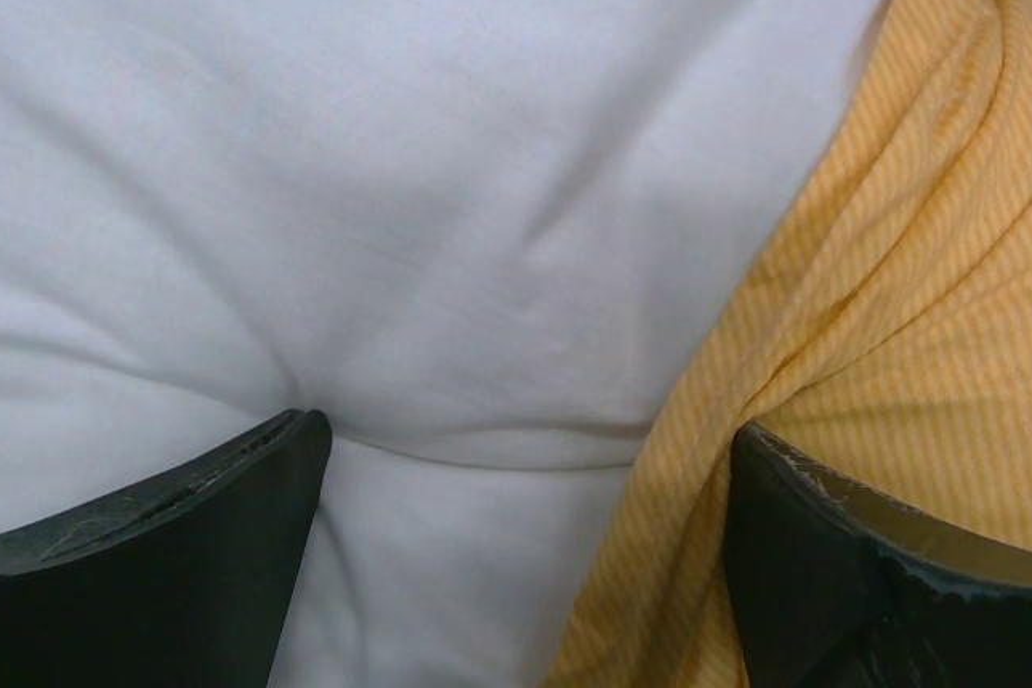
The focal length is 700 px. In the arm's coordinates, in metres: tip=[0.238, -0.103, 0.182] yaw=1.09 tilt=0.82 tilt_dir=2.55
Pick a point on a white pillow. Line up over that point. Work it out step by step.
White pillow: at (367, 167)
Going straight down, the gripper lands at: (501, 431)
Gap right in the picture ≈ -0.026 m
Gap up in the picture ≈ 0.053 m
Picture right, in the arm's axes = (cos(yaw), sin(yaw)) = (cos(1.09), sin(1.09)) = (0.462, 0.887)
Picture up, in the arm's axes = (-sin(yaw), cos(yaw)) = (-0.887, 0.462)
Move = gap right × picture right + gap up × picture up = -0.026 × (0.462, 0.887) + 0.053 × (-0.887, 0.462) = (-0.059, 0.001) m
New position = tip + move = (0.238, -0.103) + (-0.059, 0.001) = (0.179, -0.102) m
Distance to move = √((-0.059)² + 0.001²) = 0.059 m
Lined up before the move (within 0.02 m)? 0.059 ≥ 0.02, so no
